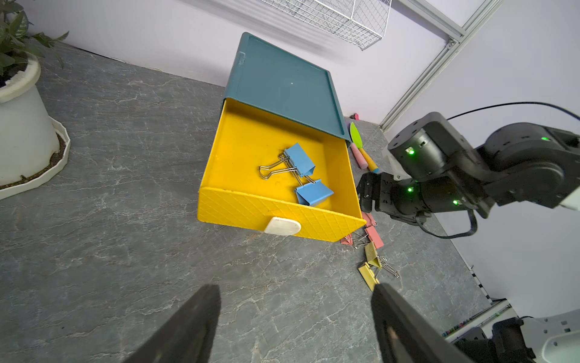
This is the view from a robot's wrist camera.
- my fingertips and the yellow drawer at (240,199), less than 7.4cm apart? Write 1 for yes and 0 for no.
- 0
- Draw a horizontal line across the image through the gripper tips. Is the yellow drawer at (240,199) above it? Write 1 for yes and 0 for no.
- 1
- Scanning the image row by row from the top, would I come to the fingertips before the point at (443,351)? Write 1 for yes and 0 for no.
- 1
